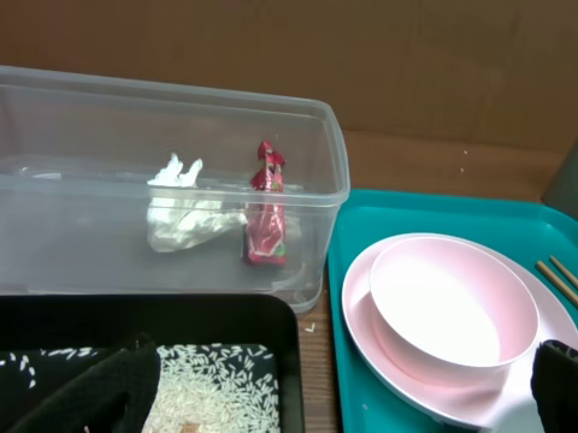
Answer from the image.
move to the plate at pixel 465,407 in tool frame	right: 7.4 cm, down: 14.3 cm, forward: 9.7 cm
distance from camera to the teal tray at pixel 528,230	45.0 cm
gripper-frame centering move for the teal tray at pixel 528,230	right: 20.7 cm, down: 13.9 cm
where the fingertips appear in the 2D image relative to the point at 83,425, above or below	above
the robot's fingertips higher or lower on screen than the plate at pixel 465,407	higher
